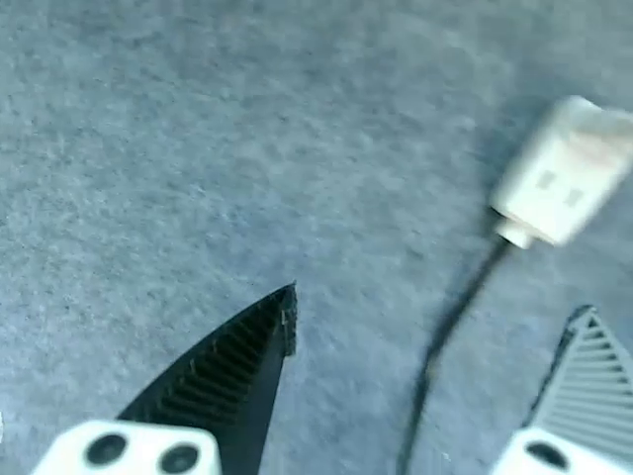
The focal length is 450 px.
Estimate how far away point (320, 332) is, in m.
0.21
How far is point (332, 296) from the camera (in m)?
0.21
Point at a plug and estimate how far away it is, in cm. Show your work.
Pixel: (572, 163)
Edges: (513, 243), (613, 110)
Size in the image = sqrt((613 - 513)^2 + (243 - 110)^2) = 166 px
Real size: about 5.7 cm
Distance = focal length * real size / size in the image = 450 * 5.7 / 166 = 15.5 cm
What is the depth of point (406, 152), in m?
0.19
